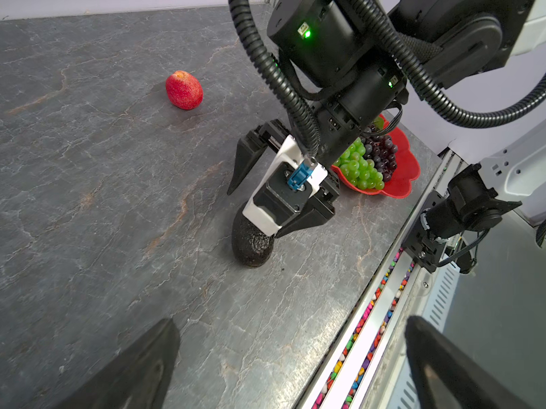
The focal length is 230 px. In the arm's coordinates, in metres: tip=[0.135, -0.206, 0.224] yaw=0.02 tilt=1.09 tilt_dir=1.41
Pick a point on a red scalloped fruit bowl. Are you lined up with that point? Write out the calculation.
Red scalloped fruit bowl: pixel (397, 189)
Spot straight below the gripper: (223, 356)
Offset right in the picture ≈ 0.289 m
Offset up in the picture ≈ 0.254 m
Picture right, in the arm's axes = (cos(yaw), sin(yaw)) = (cos(0.02), sin(0.02)) = (1.000, 0.020)
Picture up, in the arm's axes = (-sin(yaw), cos(yaw)) = (-0.020, 1.000)
Move = offset right × picture right + offset up × picture up = 0.289 × (1.000, 0.020) + 0.254 × (-0.020, 1.000) = (0.284, 0.260) m
New position = tip + move = (0.135, -0.206) + (0.284, 0.260) = (0.419, 0.054) m
Distance to move = √(0.284² + 0.260²) = 0.385 m
Lined up (within 0.02 m)? 0.385 ≥ 0.02, so no
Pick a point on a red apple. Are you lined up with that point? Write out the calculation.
Red apple: pixel (183, 86)
Spot straight below the gripper: (223, 356)
Offset right in the picture ≈ -0.117 m
Offset up in the picture ≈ 0.348 m
Picture right, in the arm's axes = (cos(yaw), sin(yaw)) = (cos(0.02), sin(0.02)) = (1.000, 0.020)
Picture up, in the arm's axes = (-sin(yaw), cos(yaw)) = (-0.020, 1.000)
Move = offset right × picture right + offset up × picture up = -0.117 × (1.000, 0.020) + 0.348 × (-0.020, 1.000) = (-0.124, 0.346) m
New position = tip + move = (0.135, -0.206) + (-0.124, 0.346) = (0.011, 0.140) m
Distance to move = √((-0.124)² + 0.346²) = 0.368 m
Lined up (within 0.02 m)? 0.368 ≥ 0.02, so no
